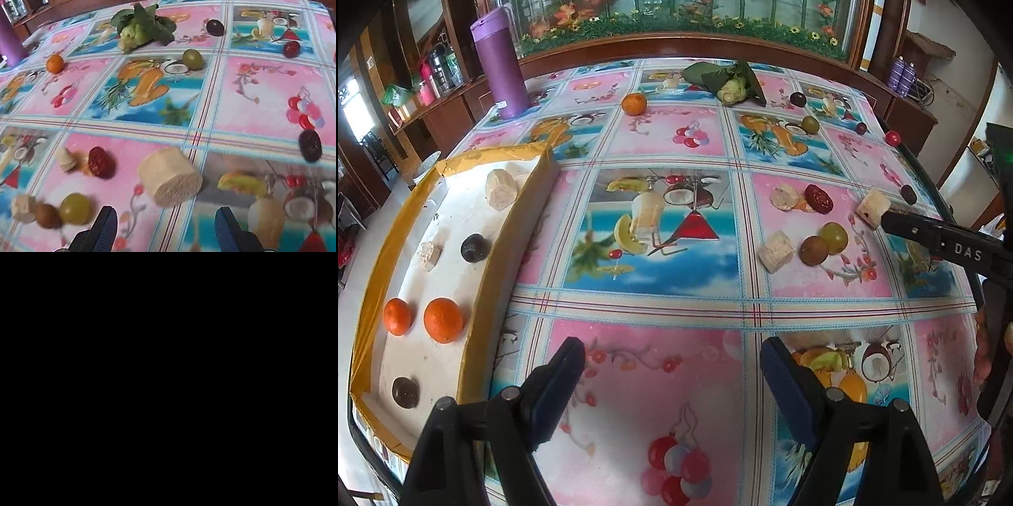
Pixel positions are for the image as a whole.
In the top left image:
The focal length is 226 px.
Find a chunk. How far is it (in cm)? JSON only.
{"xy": [170, 181], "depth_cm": 13.8}
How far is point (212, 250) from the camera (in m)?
0.13
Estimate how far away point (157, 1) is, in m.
0.38
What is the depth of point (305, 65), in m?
0.22
